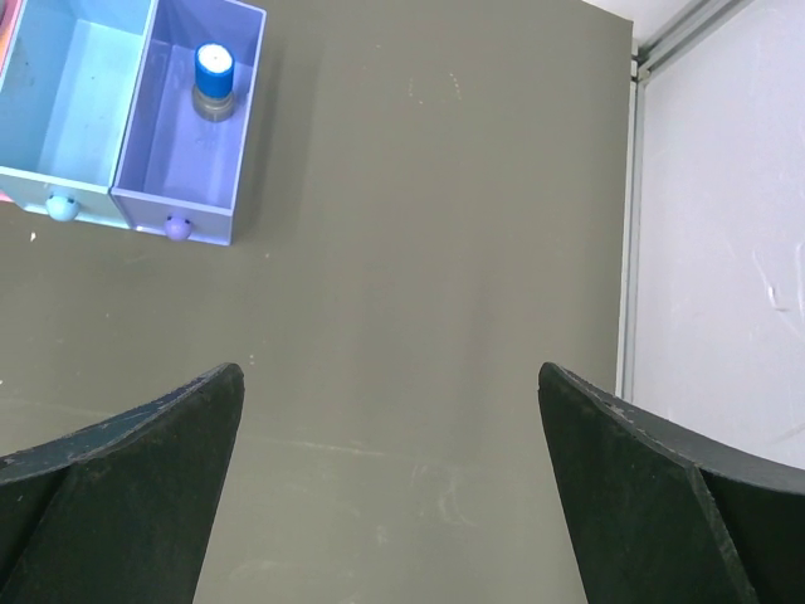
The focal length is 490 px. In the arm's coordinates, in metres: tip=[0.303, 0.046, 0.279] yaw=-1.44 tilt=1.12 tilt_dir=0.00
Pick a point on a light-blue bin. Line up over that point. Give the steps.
Light-blue bin: at (69, 113)
Where the gripper would land: (301, 403)
Offset right in the image ≈ -0.191 m
Offset up in the image ≈ 0.216 m
Image right, in the arm's axes = (cos(yaw), sin(yaw)) = (cos(-1.44), sin(-1.44)) = (0.130, -0.991)
Image up, in the arm's axes = (-sin(yaw), cos(yaw)) = (0.991, 0.130)
Move = offset right × image right + offset up × image up = -0.191 × (0.130, -0.991) + 0.216 × (0.991, 0.130) = (0.189, 0.217) m
Target = tip + move = (0.303, 0.046) + (0.189, 0.217) = (0.492, 0.263) m
Distance to move = √(0.189² + 0.217²) = 0.288 m
Lined up to begin with (within 0.02 m)? 0.288 ≥ 0.02, so no
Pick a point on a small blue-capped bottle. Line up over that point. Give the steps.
Small blue-capped bottle: at (213, 78)
Where the gripper would land: (301, 403)
Offset right in the image ≈ -0.084 m
Offset up in the image ≈ 0.228 m
Image right, in the arm's axes = (cos(yaw), sin(yaw)) = (cos(-1.44), sin(-1.44)) = (0.130, -0.991)
Image up, in the arm's axes = (-sin(yaw), cos(yaw)) = (0.991, 0.130)
Move = offset right × image right + offset up × image up = -0.084 × (0.130, -0.991) + 0.228 × (0.991, 0.130) = (0.215, 0.113) m
Target = tip + move = (0.303, 0.046) + (0.215, 0.113) = (0.518, 0.159) m
Distance to move = √(0.215² + 0.113²) = 0.243 m
Lined up to begin with (within 0.02 m)? 0.243 ≥ 0.02, so no
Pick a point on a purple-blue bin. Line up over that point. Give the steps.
Purple-blue bin: at (164, 157)
Where the gripper would land: (301, 403)
Offset right in the image ≈ -0.121 m
Offset up in the image ≈ 0.190 m
Image right, in the arm's axes = (cos(yaw), sin(yaw)) = (cos(-1.44), sin(-1.44)) = (0.130, -0.991)
Image up, in the arm's axes = (-sin(yaw), cos(yaw)) = (0.991, 0.130)
Move = offset right × image right + offset up × image up = -0.121 × (0.130, -0.991) + 0.190 × (0.991, 0.130) = (0.173, 0.145) m
Target = tip + move = (0.303, 0.046) + (0.173, 0.145) = (0.476, 0.191) m
Distance to move = √(0.173² + 0.145²) = 0.226 m
Lined up to begin with (within 0.02 m)? 0.226 ≥ 0.02, so no
